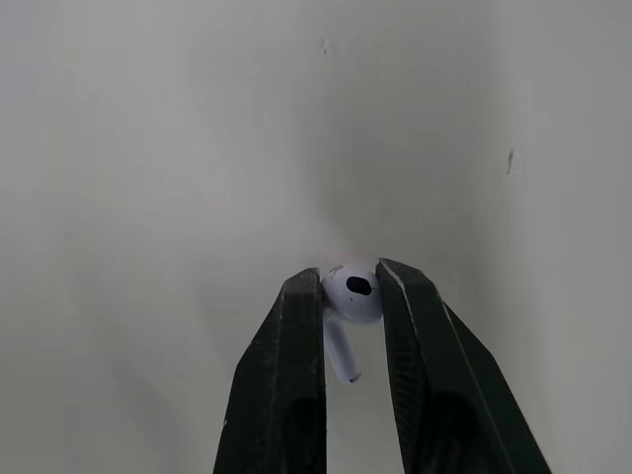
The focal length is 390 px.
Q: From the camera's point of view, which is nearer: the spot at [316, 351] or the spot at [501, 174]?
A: spot at [316, 351]
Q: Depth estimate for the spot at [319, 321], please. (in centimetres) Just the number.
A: 7.2
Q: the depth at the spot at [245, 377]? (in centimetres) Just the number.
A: 6.5
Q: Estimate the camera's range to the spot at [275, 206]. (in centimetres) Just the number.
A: 11.2
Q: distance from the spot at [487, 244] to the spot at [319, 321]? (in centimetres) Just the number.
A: 7.4
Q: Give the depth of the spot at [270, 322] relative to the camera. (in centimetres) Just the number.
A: 7.5
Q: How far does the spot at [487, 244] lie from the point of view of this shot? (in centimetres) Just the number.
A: 12.2
